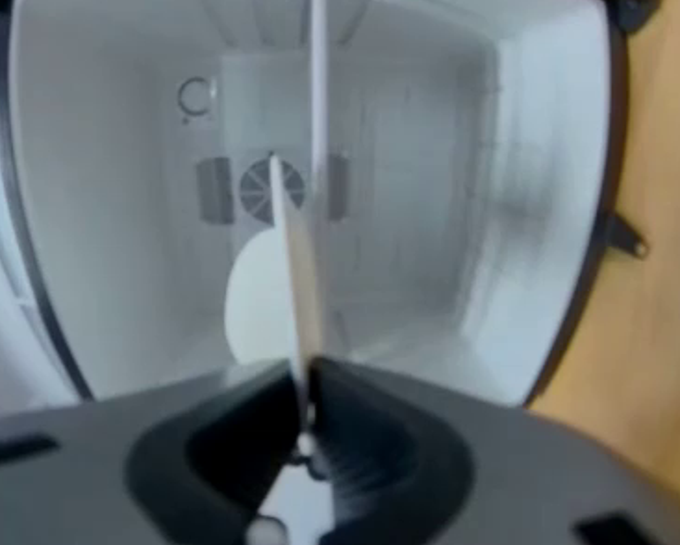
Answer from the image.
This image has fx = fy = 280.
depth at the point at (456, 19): 17.2 cm
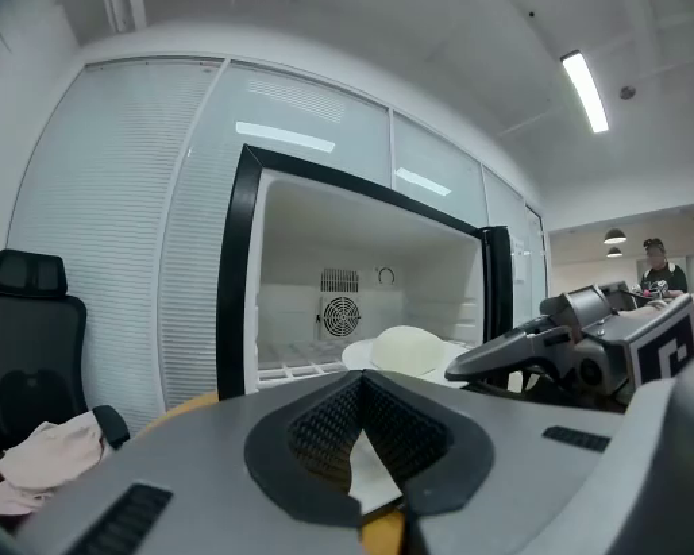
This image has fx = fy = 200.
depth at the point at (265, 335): 34.1 cm
